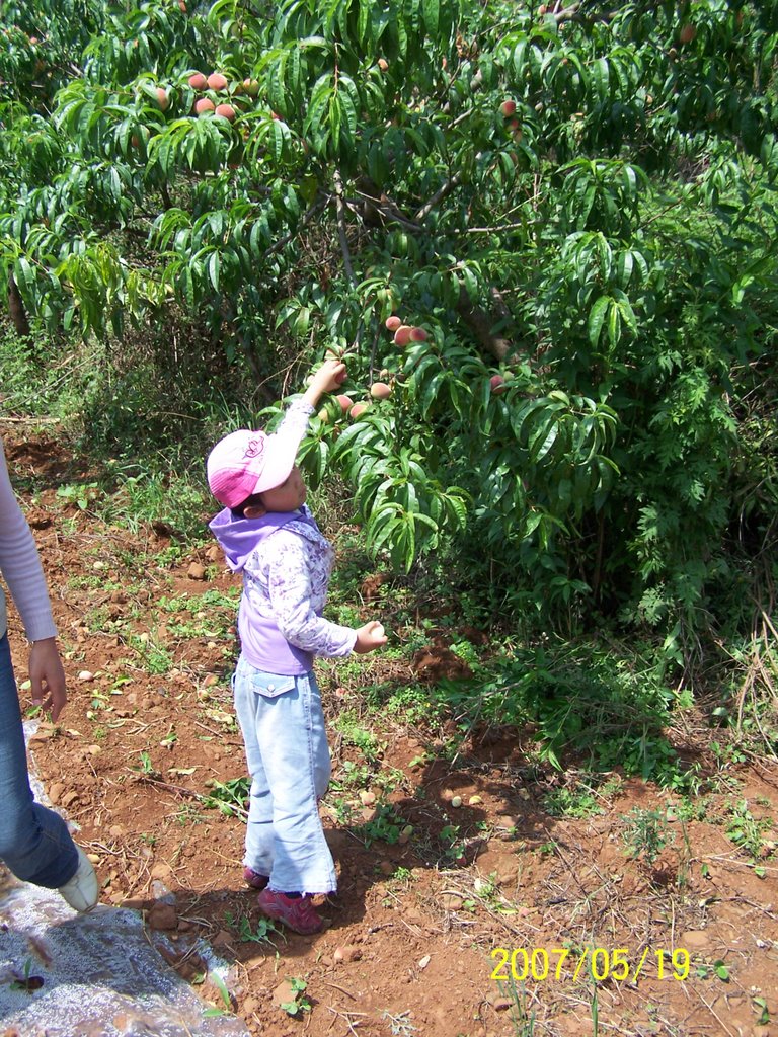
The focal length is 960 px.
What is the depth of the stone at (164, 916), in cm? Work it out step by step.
Edge pixels: (146, 917), (178, 918)
Physical span ≈ 9.4 cm
Span in the image = sqrt((178 - 146)^2 + (918 - 917)^2) = 32 px
Depth = focal length * physical span / span in the image = 960 * 9.4 / 32 = 282.0 cm
